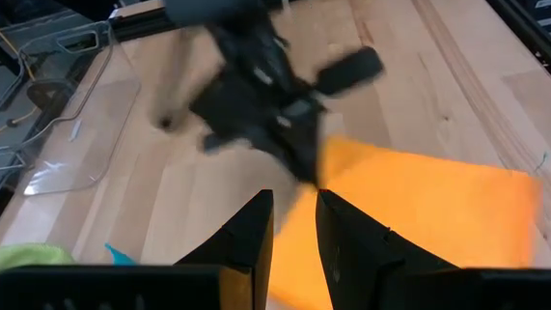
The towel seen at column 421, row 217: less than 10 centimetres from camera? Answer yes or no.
no
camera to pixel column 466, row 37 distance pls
43.0 centimetres
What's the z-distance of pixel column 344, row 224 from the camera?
7.7 centimetres
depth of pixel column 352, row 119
38.4 centimetres
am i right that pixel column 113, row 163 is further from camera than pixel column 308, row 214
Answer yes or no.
yes
